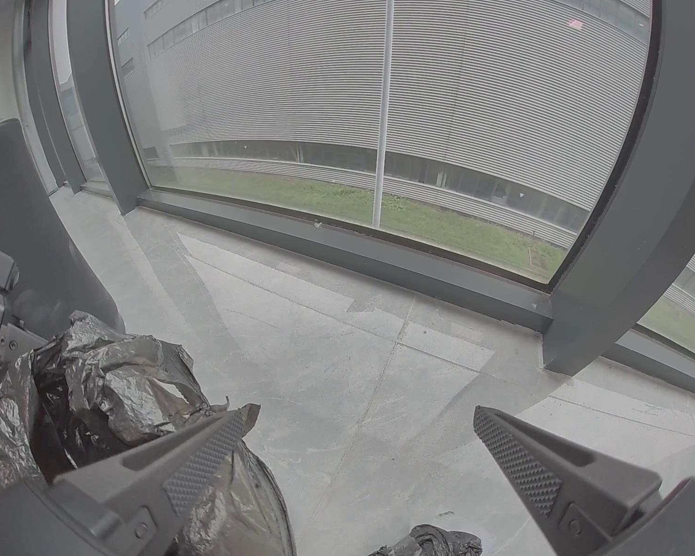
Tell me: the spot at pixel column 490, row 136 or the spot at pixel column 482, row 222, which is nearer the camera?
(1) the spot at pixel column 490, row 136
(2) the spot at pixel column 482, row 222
(1)
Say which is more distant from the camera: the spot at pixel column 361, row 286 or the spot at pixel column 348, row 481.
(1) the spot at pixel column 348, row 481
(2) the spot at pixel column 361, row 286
(2)
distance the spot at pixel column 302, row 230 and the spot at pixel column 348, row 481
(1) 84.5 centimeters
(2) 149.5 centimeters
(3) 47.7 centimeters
(3)
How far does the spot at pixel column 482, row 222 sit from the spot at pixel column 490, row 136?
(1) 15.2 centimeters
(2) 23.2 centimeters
(1)
